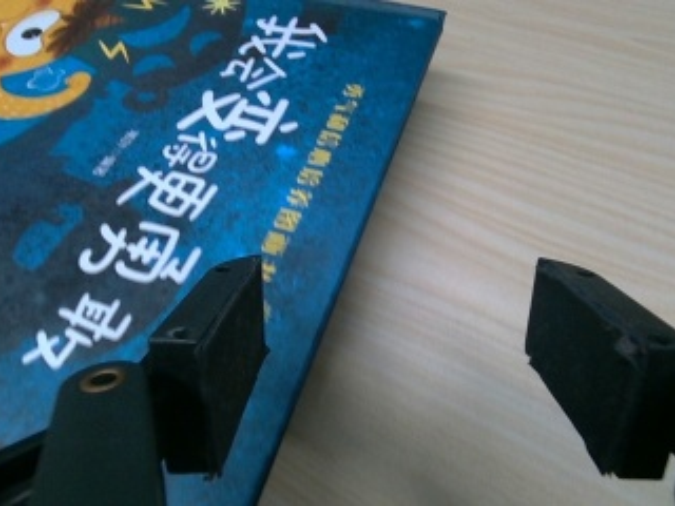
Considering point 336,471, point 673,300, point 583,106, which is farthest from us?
point 583,106

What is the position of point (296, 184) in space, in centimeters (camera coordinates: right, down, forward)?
(-1.3, -2.3, 15.2)

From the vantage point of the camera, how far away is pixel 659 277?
0.537 feet

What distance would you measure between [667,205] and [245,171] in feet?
0.549

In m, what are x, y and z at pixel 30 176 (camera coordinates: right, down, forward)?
(-0.103, -0.026, 0.157)

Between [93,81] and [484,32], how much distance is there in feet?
0.664

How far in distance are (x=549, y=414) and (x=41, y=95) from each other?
0.705 feet

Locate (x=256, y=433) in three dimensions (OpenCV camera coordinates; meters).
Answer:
(-0.016, 0.036, 0.092)

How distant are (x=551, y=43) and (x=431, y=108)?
0.088m

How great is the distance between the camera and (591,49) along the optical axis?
242mm

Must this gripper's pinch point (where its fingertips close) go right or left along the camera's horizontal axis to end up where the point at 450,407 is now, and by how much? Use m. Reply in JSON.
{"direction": "right", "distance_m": 0.023}

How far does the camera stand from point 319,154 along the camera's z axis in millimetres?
159

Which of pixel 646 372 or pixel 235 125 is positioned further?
pixel 235 125

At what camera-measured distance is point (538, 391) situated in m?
0.144

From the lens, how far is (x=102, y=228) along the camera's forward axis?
0.474 ft

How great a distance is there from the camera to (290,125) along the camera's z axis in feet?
0.549

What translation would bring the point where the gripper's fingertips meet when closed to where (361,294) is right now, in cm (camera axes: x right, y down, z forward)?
(-0.3, 0.9, 5.7)

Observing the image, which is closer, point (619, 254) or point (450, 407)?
point (450, 407)

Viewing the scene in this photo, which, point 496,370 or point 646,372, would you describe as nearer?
point 646,372

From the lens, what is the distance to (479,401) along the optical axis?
0.471 ft

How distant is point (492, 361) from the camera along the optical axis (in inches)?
5.94

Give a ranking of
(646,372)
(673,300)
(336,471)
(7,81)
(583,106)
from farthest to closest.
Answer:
(583,106), (7,81), (673,300), (336,471), (646,372)

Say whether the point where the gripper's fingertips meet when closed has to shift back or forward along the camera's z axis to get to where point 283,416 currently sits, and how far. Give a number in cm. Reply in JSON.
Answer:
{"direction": "back", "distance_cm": 1.8}

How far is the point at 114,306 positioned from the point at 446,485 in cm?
10.7

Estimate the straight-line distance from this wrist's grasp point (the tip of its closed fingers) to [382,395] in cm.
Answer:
5.3

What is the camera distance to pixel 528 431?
0.138 m

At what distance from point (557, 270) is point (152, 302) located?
0.101 metres
